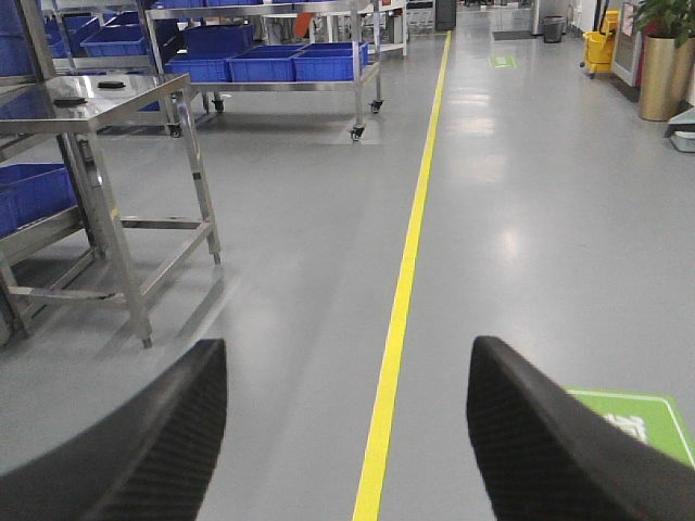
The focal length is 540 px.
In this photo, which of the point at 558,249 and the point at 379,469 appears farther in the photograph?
the point at 558,249

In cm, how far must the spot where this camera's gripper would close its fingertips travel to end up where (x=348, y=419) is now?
142.9

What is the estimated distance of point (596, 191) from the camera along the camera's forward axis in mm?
2740

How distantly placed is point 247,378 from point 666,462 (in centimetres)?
166.2

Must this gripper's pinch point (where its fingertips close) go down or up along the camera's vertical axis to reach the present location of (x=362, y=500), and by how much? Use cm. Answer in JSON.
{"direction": "down", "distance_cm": 56.9}

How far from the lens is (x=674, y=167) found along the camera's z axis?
117.33 inches

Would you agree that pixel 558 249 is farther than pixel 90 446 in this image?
Yes

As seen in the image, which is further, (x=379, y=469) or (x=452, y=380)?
(x=452, y=380)

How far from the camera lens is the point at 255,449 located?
1403 millimetres

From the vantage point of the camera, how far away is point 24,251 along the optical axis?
6.610 ft

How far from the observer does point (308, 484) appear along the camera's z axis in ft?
4.266

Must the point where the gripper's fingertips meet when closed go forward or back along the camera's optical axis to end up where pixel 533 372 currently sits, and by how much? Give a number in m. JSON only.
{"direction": "back", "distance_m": 0.023}

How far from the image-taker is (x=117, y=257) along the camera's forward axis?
163.6 cm

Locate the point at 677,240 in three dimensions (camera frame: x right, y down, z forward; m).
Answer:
(1.379, -0.012, 2.262)

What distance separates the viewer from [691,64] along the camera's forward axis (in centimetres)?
353.7

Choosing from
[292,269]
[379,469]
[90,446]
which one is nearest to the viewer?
[90,446]

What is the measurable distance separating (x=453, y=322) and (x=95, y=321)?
1291mm

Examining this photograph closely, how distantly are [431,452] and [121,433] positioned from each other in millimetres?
1401

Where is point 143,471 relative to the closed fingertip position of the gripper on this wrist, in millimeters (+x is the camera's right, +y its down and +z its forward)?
(-28, 1, -46)

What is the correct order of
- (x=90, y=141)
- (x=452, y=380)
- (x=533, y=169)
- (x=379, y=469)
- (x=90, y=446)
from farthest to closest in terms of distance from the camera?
(x=533, y=169)
(x=452, y=380)
(x=90, y=141)
(x=379, y=469)
(x=90, y=446)

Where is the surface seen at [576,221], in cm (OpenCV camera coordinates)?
(104.4, -9.7, 246.0)

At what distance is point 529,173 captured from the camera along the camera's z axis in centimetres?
301.0

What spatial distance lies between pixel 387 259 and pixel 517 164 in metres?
1.342

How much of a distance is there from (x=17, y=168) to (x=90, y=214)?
1.268ft

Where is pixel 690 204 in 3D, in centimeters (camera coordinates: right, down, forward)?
(162.2, -18.3, 255.9)

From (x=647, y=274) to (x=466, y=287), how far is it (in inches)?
27.10

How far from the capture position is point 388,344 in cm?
175.2
